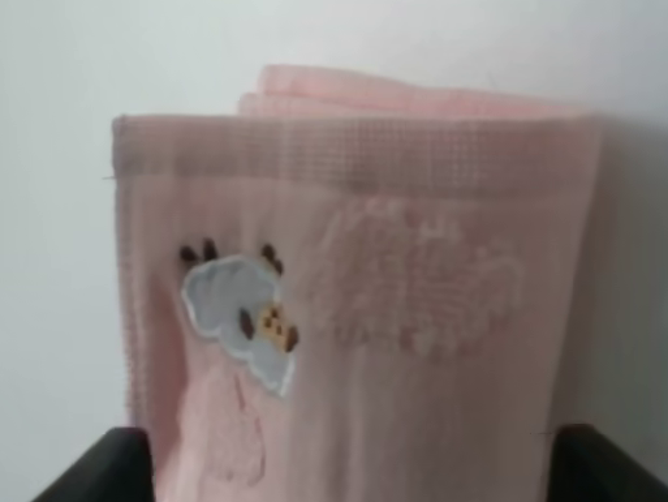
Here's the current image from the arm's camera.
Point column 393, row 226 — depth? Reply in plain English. 147 mm, roughly.
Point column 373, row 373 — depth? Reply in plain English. 154 mm, roughly.
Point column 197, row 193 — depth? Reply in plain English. 183 mm, roughly.
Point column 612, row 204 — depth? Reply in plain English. 159 mm, roughly.
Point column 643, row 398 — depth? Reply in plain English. 158 mm, roughly.
